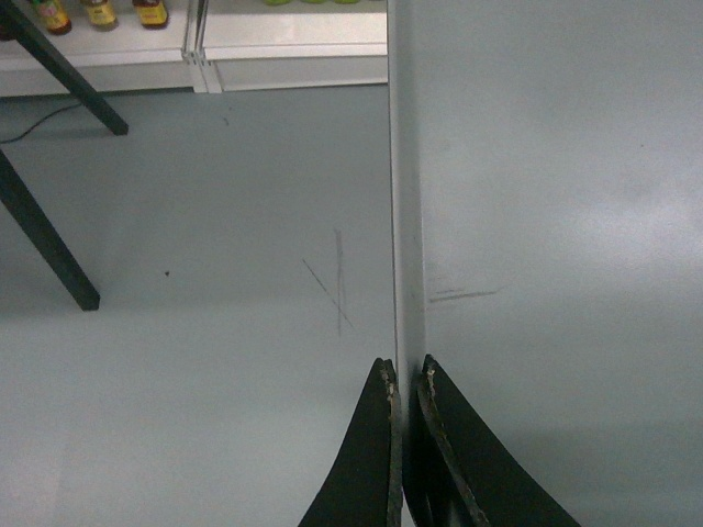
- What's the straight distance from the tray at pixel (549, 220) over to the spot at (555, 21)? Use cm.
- I get 7.0 centimetres.
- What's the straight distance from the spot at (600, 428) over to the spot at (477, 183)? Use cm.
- I get 6.7 centimetres.
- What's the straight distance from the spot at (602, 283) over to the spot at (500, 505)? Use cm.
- I get 7.1 centimetres.
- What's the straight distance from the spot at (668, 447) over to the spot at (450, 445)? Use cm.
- I get 6.9 centimetres.
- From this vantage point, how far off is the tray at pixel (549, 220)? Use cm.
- It's 11.3 centimetres away.
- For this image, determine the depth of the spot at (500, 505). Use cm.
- About 6.2 centimetres from the camera.
